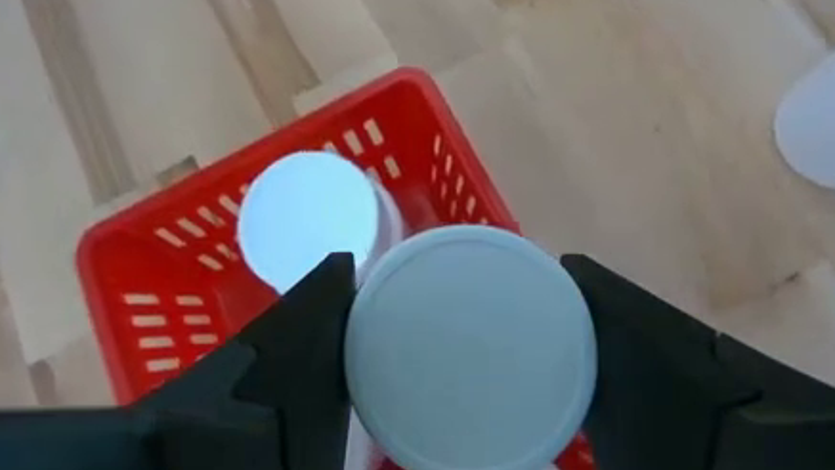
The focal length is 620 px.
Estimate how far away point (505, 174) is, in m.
0.215
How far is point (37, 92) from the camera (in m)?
0.251
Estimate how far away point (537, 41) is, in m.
0.226
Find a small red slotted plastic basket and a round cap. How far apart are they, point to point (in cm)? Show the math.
Small red slotted plastic basket: at (174, 293), depth ≈ 19.5 cm
Round cap: at (471, 342), depth ≈ 8.3 cm
Gap across the image ≈ 8.3 cm
Depth gap = 19.5 - 8.3 = 11.2 cm
Distance = sqrt(gap across the image^2 + depth gap^2) = sqrt(8.3^2 + 11.2^2) = 13.9 cm
